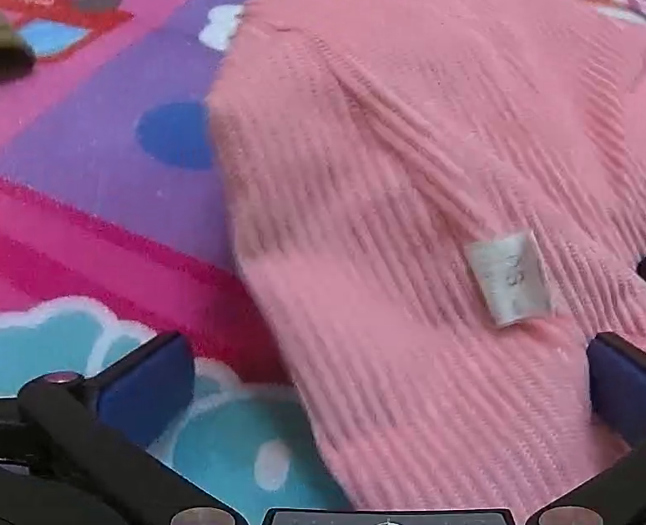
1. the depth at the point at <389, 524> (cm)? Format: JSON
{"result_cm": 6.6}
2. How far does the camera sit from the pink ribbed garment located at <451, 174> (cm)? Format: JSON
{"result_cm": 12.4}
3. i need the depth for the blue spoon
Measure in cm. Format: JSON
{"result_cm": null}
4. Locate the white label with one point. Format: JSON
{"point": [507, 277]}
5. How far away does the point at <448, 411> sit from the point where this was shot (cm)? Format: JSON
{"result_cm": 12.0}
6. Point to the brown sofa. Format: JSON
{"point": null}
